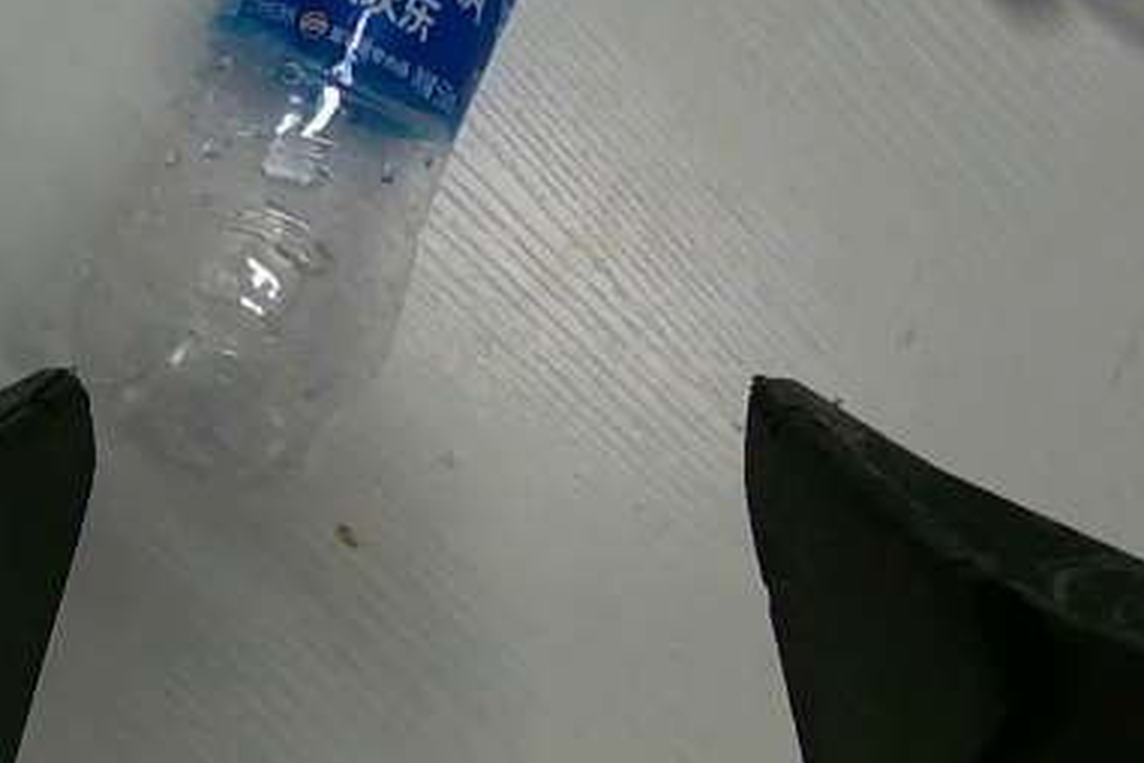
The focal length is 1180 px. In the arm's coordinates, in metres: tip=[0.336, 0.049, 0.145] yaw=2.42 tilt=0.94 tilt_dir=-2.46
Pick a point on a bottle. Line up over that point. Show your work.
Bottle: at (232, 316)
Going straight down, the gripper lands at: (330, 365)
Offset right in the picture: about -0.021 m
Offset up in the picture: about 0.010 m
Picture right, in the arm's axes = (cos(yaw), sin(yaw)) = (cos(2.42), sin(2.42)) = (-0.751, 0.661)
Picture up, in the arm's axes = (-sin(yaw), cos(yaw)) = (-0.661, -0.751)
Move = offset right * picture right + offset up * picture up = -0.021 * (-0.751, 0.661) + 0.010 * (-0.661, -0.751) = (0.009, -0.021) m
New position = tip + move = (0.336, 0.049) + (0.009, -0.021) = (0.345, 0.028) m
Distance to move = sqrt(0.009^2 + (-0.021)^2) = 0.023 m
Lined up to begin with (within 0.02 m)? 0.023 >= 0.02, so no
